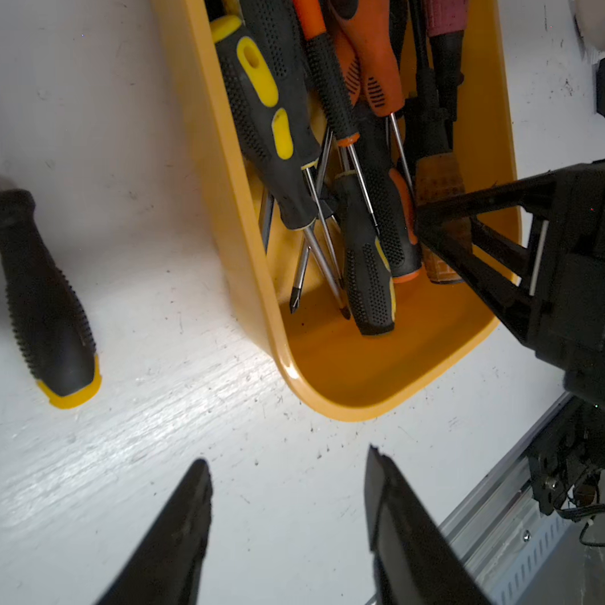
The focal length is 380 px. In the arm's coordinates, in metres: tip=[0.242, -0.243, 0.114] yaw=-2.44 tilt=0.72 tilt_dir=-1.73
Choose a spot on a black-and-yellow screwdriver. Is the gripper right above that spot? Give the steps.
Black-and-yellow screwdriver: pixel (54, 337)
Going straight down, the gripper lands at: (172, 367)
Offset right in the image ≈ -0.047 m
Offset up in the image ≈ 0.023 m
Image right, in the arm's axes = (cos(yaw), sin(yaw)) = (cos(-2.44), sin(-2.44)) = (-0.764, -0.645)
Image up, in the arm's axes = (-sin(yaw), cos(yaw)) = (0.645, -0.764)
Move = offset right · image right + offset up · image up = -0.047 · (-0.764, -0.645) + 0.023 · (0.645, -0.764) = (0.051, 0.013) m
New position = tip + move = (0.242, -0.243) + (0.051, 0.013) = (0.293, -0.230) m
Length of the move = √(0.051² + 0.013²) = 0.053 m
Lined up (within 0.02 m)? 0.053 ≥ 0.02, so no
